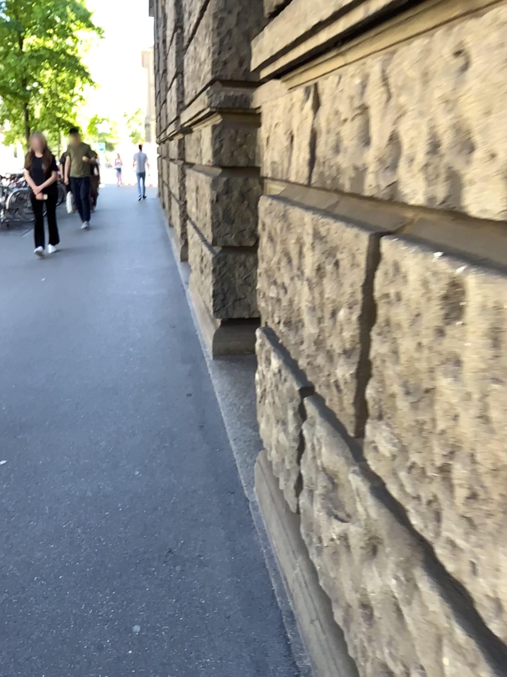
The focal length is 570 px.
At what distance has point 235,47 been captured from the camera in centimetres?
345

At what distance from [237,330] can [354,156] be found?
9.49 ft

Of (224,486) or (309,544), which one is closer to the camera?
(309,544)

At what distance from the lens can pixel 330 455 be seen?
1385mm

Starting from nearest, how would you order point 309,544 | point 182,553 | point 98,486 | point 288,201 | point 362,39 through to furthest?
point 362,39
point 309,544
point 288,201
point 182,553
point 98,486

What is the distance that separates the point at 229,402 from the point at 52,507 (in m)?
1.26

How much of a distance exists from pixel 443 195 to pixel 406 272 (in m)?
0.15

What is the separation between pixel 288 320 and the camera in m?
1.73

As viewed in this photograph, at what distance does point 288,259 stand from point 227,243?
2.20 metres

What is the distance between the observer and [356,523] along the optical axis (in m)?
1.23

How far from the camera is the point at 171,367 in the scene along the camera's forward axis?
392 cm

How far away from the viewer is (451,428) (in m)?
0.81

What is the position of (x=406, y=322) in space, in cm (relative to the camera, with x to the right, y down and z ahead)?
(25, -2, 93)

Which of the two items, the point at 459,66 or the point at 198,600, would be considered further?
the point at 198,600

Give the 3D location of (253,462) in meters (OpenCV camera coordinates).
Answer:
(0.00, 0.57, 2.57)

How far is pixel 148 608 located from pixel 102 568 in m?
0.27

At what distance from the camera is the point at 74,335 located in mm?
4559

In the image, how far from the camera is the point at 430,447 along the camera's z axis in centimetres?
87

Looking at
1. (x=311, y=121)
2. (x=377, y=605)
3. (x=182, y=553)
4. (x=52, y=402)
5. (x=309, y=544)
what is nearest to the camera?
(x=377, y=605)

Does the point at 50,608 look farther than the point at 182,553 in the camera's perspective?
No

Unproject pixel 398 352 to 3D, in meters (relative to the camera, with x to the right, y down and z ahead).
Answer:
(0.25, 0.03, 0.97)

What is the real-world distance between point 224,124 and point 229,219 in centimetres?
62

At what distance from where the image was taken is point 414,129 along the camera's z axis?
88 cm
